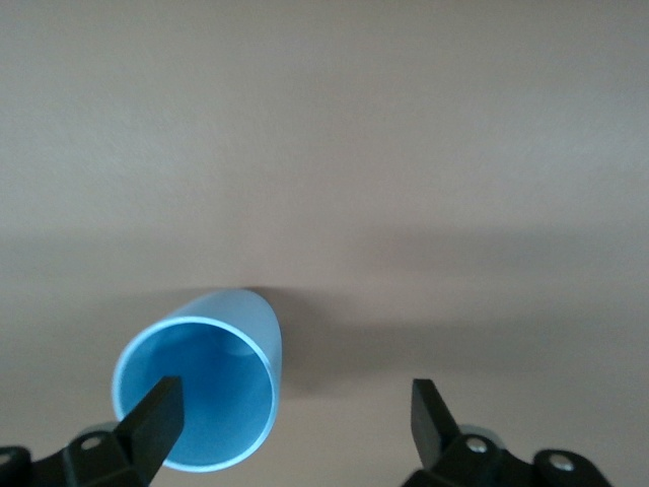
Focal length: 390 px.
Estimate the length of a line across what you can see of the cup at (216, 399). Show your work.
True size ≈ 7.7 cm
Opposite edges: (167, 317), (250, 455)
Size in pixels = √((250 - 167)² + (455 - 317)²) = 161 px
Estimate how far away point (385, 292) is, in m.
0.28
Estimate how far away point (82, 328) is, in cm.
28.2
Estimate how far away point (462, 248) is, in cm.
27.5
